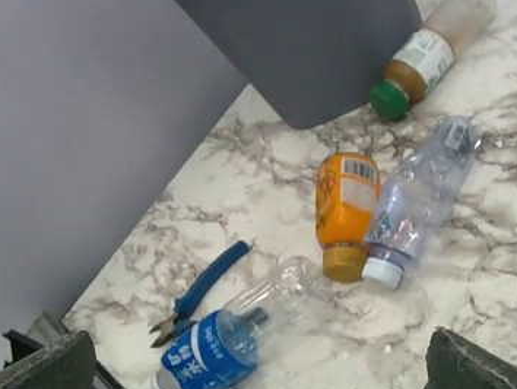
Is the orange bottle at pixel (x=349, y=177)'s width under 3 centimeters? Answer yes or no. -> No.
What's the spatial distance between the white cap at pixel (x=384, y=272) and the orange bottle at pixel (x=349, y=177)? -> 10.1 centimeters.
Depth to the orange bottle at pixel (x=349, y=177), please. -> 53.0 centimeters.
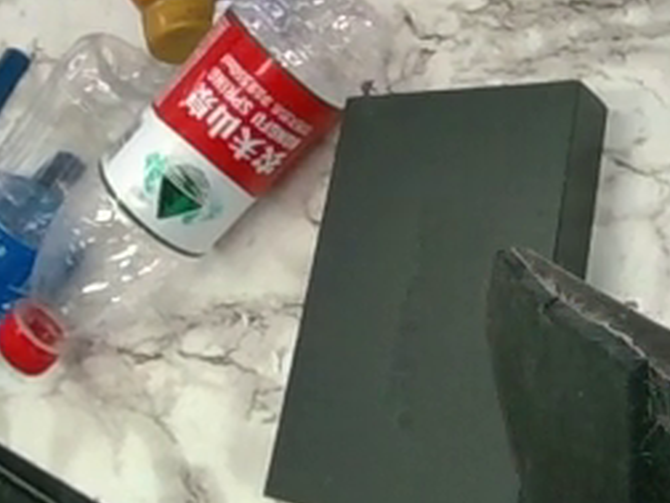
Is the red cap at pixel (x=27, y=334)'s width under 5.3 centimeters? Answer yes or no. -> Yes.
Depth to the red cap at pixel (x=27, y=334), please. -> 47.4 centimeters.
